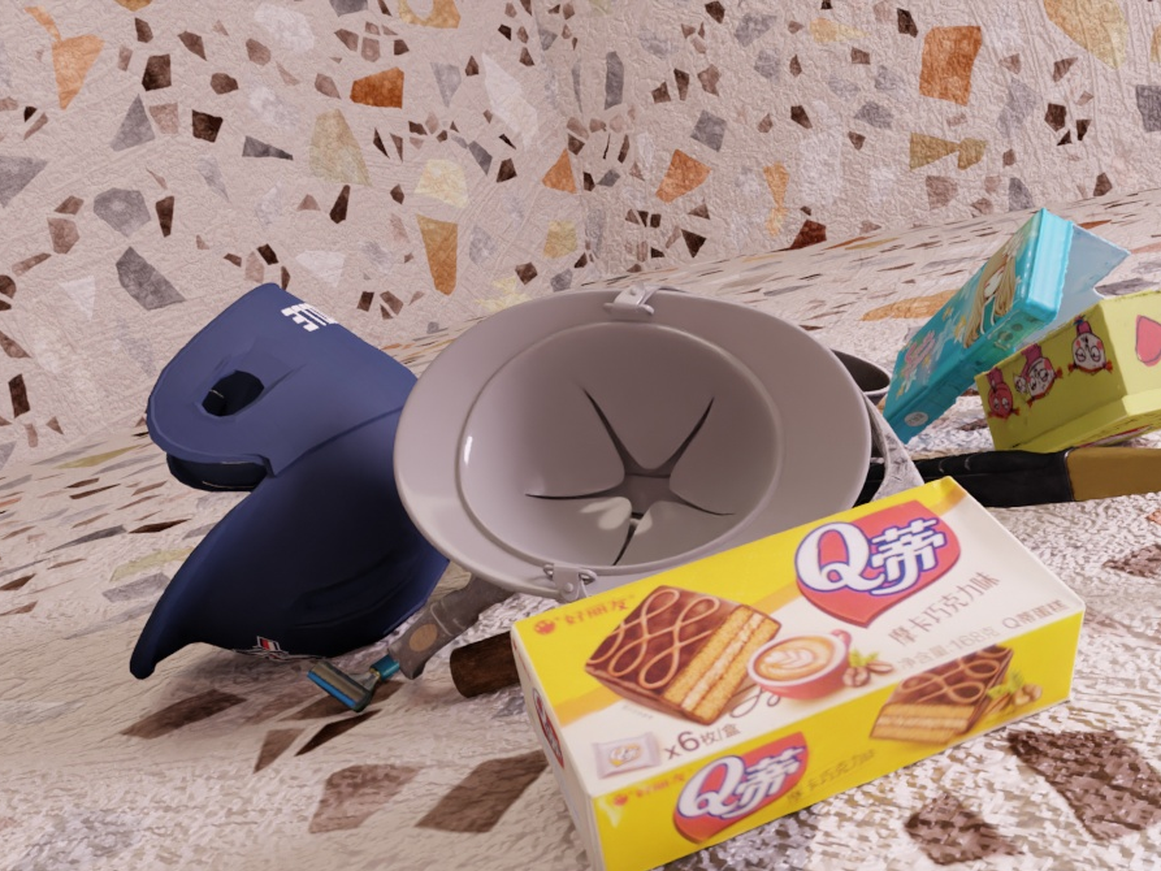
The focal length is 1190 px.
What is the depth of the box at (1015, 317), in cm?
95.1
